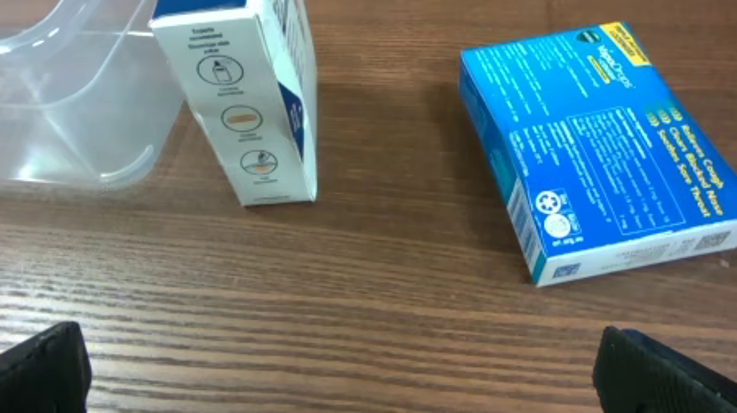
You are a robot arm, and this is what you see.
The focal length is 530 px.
Getting the container at pixel (7, 84) to the box at pixel (628, 198) means moving it which way on screen, right or left?
right
in the photo, does the box at pixel (628, 198) have to go down or up to get to the container at pixel (7, 84)?
up
